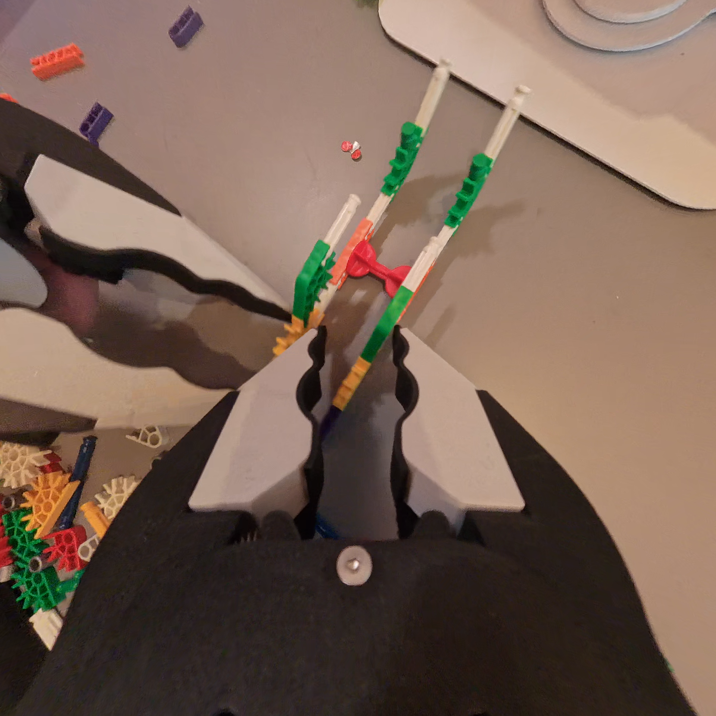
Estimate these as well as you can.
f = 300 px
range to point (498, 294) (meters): 0.16
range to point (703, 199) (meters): 0.14
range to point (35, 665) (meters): 0.17
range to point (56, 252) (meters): 0.10
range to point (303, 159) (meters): 0.18
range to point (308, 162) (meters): 0.18
